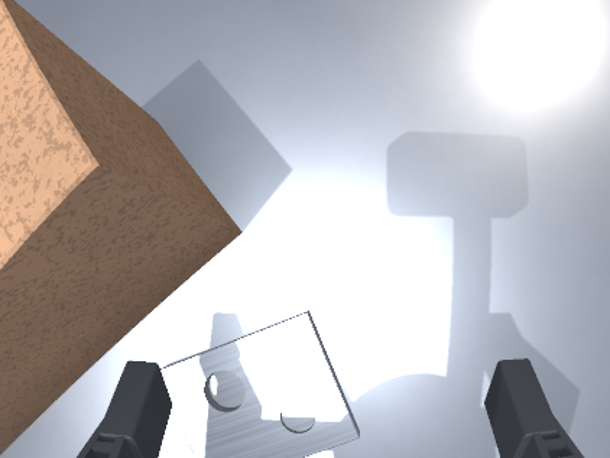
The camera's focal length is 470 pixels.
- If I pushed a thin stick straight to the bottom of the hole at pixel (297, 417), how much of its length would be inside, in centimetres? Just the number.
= 0.3
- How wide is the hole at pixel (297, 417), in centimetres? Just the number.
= 1.4
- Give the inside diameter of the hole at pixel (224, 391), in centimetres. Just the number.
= 1.7
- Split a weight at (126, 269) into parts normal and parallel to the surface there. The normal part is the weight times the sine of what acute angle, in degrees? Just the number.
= 0
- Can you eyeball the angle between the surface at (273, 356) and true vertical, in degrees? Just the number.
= 90
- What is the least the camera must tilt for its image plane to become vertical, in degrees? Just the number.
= 81
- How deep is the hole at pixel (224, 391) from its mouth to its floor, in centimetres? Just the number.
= 0.7
